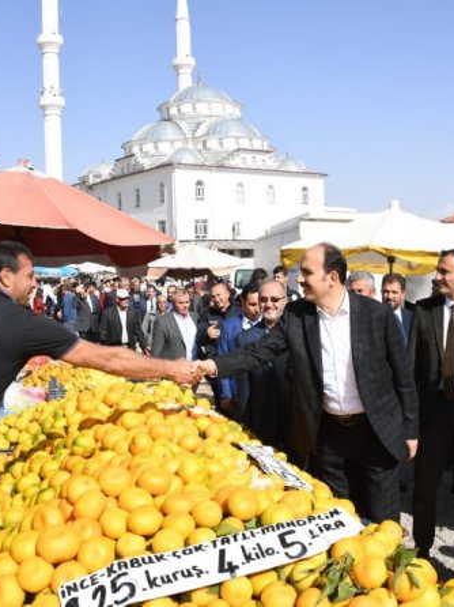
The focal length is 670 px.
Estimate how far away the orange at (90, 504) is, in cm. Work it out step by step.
Edge pixels: (74, 504), (106, 504)
Physical size ≈ 12.7 cm
Apparent size = 106 - 74 = 32 px
Distance from the camera = focal length * physical size / apparent size = 670 * 12.7 / 32 = 265.9 cm
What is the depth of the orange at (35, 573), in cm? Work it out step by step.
Edge pixels: (16, 573), (53, 573)
Physical size ≈ 12.8 cm
Apparent size = 53 - 16 = 37 px
Distance from the camera = focal length * physical size / apparent size = 670 * 12.8 / 37 = 231.8 cm
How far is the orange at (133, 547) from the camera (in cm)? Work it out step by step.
Edge pixels: (116, 545), (147, 545)
Physical size ≈ 11.3 cm
Apparent size = 147 - 116 = 31 px
Distance from the camera = focal length * physical size / apparent size = 670 * 11.3 / 31 = 244.2 cm
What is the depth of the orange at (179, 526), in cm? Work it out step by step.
Edge pixels: (162, 525), (195, 525)
Physical size ≈ 12.5 cm
Apparent size = 195 - 162 = 33 px
Distance from the camera = focal length * physical size / apparent size = 670 * 12.5 / 33 = 253.8 cm
